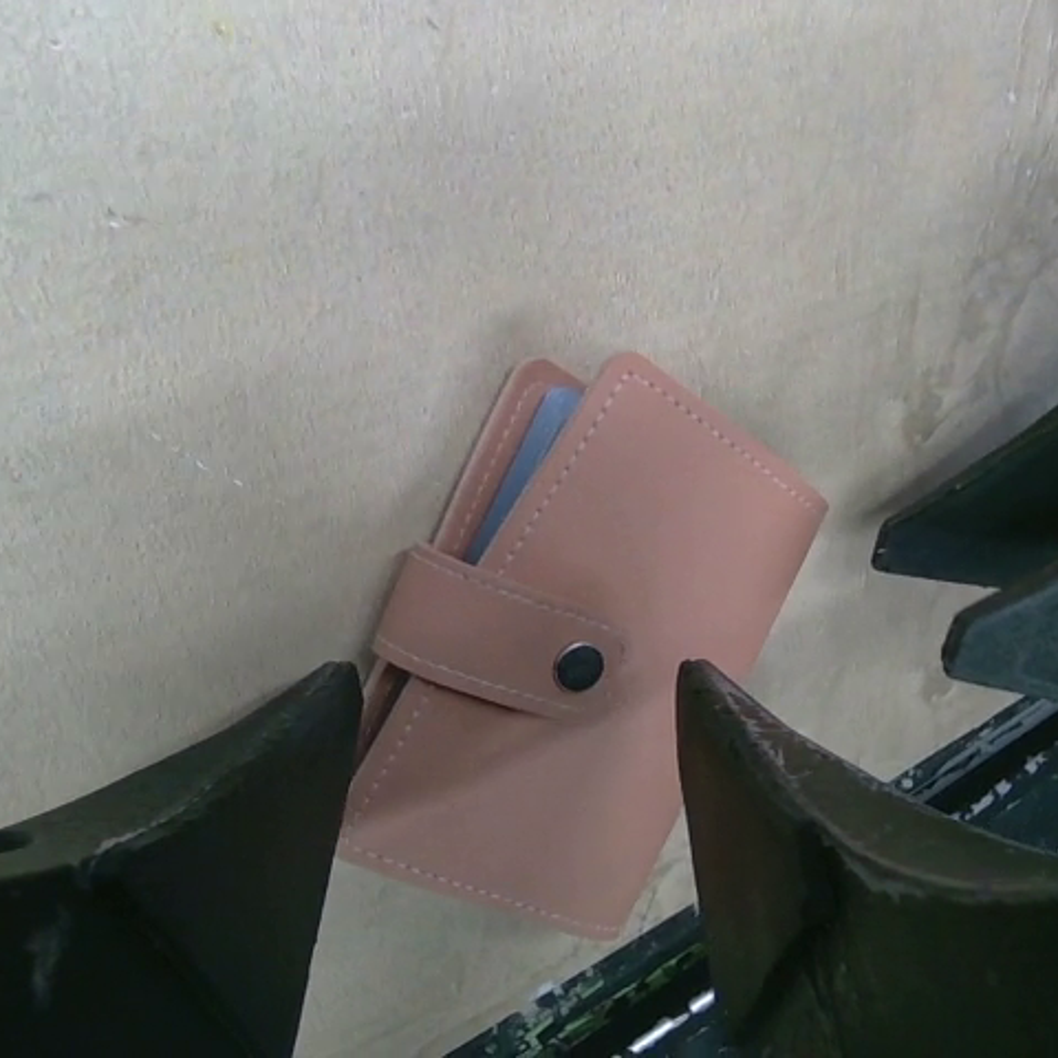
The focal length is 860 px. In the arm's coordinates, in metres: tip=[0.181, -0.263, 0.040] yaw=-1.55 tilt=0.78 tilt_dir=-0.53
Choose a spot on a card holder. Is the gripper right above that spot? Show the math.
Card holder: at (514, 787)
Spot straight below the gripper: (506, 675)
Gap right in the picture ≈ 0.003 m
Gap up in the picture ≈ -0.024 m
Picture right, in the arm's axes = (cos(yaw), sin(yaw)) = (cos(-1.55), sin(-1.55)) = (0.021, -1.000)
Picture up, in the arm's axes = (-sin(yaw), cos(yaw)) = (1.000, 0.021)
Move = gap right × picture right + gap up × picture up = 0.003 × (0.021, -1.000) + (-0.024) × (1.000, 0.021) = (-0.024, -0.004) m
New position = tip + move = (0.181, -0.263) + (-0.024, -0.004) = (0.157, -0.267) m
Distance to move = √((-0.024)² + (-0.004)²) = 0.024 m
Lined up (within 0.02 m)? 0.024 ≥ 0.02, so no
